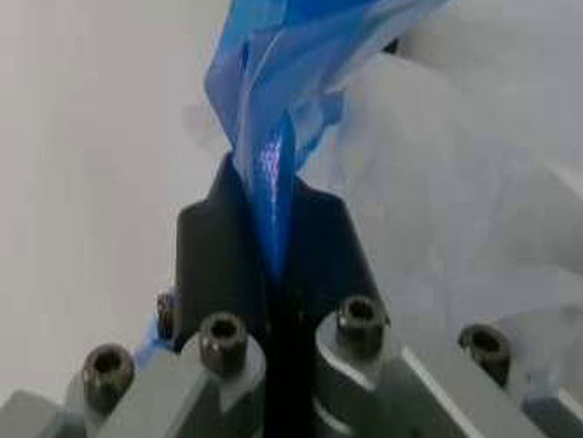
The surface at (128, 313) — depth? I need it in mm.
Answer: Approx. 546 mm.
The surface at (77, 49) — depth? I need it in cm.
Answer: Approx. 50.5 cm.
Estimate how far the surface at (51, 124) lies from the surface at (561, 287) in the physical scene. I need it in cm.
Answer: Approx. 45.6 cm.
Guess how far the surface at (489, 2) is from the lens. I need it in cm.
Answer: Approx. 33.4 cm.
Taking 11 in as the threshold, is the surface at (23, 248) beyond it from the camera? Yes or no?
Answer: Yes.
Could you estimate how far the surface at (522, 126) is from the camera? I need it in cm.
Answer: Approx. 33.9 cm.
